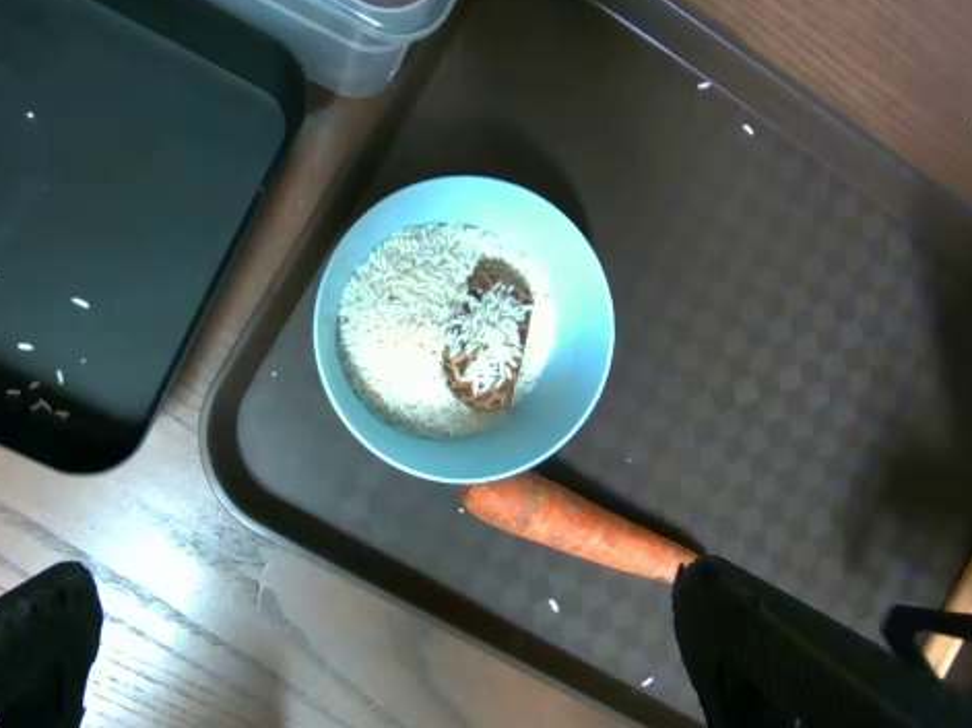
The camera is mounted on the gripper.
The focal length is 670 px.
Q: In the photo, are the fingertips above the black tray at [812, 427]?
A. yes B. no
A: B.
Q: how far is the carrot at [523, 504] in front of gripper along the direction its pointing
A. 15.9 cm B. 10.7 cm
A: A.
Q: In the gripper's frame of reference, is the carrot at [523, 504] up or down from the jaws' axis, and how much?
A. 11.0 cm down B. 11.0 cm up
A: A.
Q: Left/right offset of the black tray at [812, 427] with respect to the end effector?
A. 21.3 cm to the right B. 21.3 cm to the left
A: A.
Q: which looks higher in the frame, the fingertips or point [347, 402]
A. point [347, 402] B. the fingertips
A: A.
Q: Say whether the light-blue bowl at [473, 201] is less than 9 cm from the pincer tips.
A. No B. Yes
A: A.
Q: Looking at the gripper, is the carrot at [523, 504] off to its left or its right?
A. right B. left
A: A.
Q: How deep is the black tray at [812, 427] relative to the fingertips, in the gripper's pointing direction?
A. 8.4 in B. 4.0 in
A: A.
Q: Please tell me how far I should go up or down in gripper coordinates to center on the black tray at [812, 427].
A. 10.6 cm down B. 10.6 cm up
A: A.
